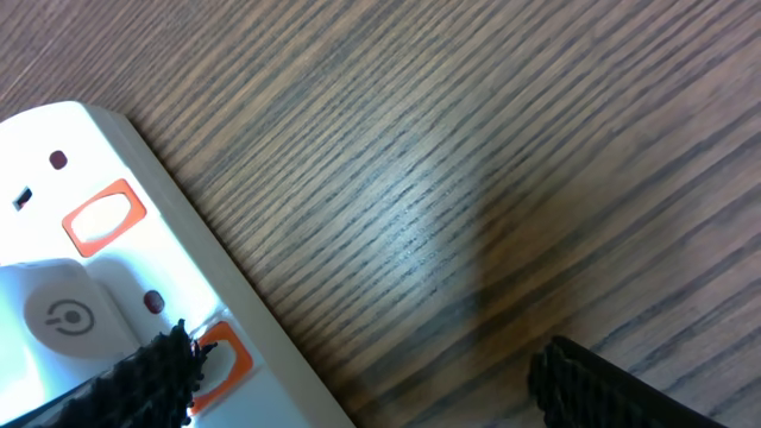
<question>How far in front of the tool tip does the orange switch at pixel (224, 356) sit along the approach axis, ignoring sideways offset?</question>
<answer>7mm</answer>
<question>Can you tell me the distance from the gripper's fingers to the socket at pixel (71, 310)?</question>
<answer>71mm</answer>
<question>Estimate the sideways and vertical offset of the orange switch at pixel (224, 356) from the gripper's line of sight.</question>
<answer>42mm left / 8mm down</answer>
